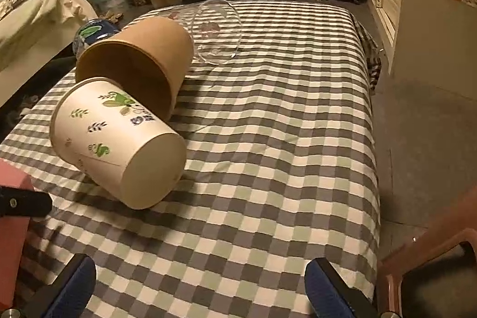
In image terms, the vertical direction the brown paper cup located at 159,63 must move to reach the white leaf-print paper cup located at 100,129 is down.
To be horizontally centred in the photo, the brown paper cup located at 159,63 would need to move right.
